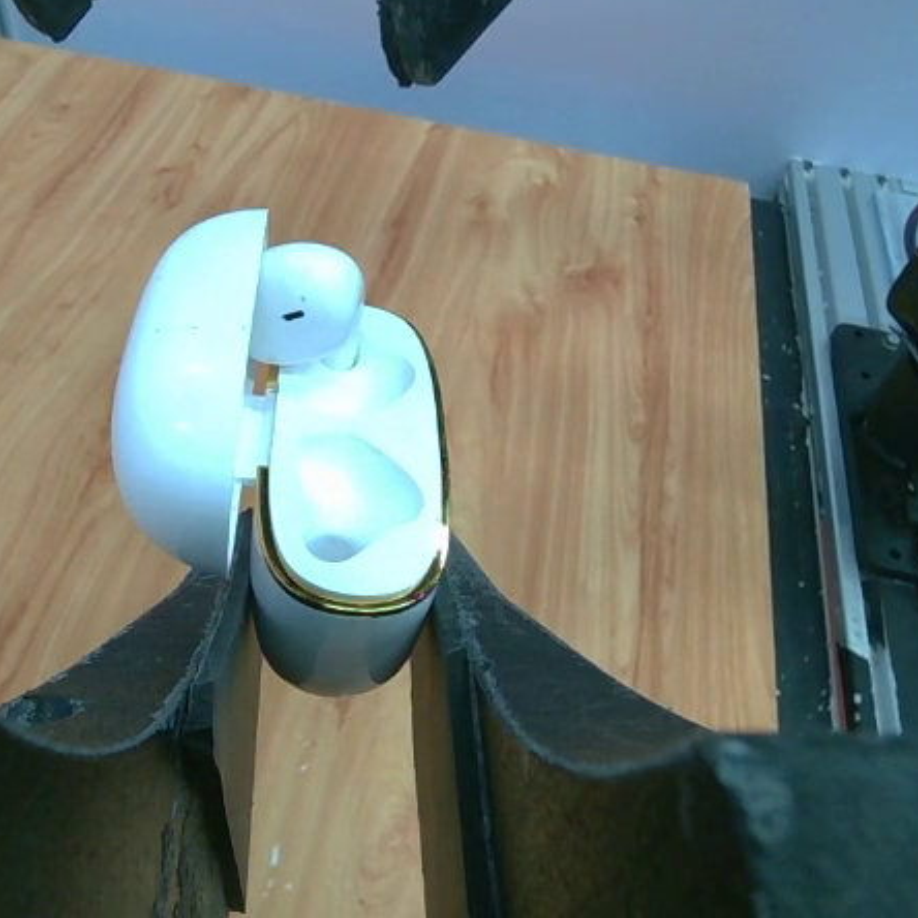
Prompt: What's the actual width across the lid? Give it in m.
Response: 0.014m

Prompt: Camera distance of the white charging case? Give it in m.
Response: 0.108m from the camera.

Prompt: what is distance of the white earbud at (313, 282) to the camera
Give it in m.
Response: Around 0.109m.

